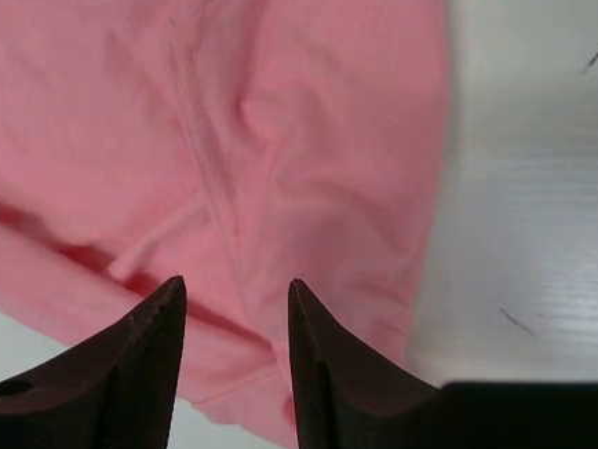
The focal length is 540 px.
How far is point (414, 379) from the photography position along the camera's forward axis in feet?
0.275

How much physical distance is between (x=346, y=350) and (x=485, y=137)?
0.401ft

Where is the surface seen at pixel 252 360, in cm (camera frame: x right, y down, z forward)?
(-2.0, 5.8, 23.0)

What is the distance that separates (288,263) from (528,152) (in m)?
0.092

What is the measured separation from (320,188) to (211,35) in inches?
2.73

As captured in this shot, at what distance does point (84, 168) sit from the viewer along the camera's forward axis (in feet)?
0.743

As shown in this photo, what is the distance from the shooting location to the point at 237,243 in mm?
211

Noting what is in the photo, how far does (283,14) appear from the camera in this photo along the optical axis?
0.189m

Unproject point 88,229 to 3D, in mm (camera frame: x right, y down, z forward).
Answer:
(-94, 2, 236)

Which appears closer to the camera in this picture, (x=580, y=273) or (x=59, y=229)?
(x=580, y=273)

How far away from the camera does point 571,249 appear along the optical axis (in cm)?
19.8

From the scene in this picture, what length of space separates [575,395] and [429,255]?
6.96 inches

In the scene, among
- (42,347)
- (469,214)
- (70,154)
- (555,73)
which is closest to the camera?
(555,73)

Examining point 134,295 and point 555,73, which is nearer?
point 555,73

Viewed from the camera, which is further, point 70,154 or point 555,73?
point 70,154

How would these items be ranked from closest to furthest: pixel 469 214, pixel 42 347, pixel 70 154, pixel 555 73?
pixel 555 73 → pixel 469 214 → pixel 70 154 → pixel 42 347

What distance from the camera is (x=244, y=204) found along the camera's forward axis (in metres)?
0.209

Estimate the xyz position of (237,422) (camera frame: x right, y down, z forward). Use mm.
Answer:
(-27, 87, 237)

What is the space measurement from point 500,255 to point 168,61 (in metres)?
0.144

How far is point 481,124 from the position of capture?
7.49 inches

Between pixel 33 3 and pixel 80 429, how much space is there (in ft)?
0.657

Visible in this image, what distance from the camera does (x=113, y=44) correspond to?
8.12 inches

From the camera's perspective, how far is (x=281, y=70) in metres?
0.195
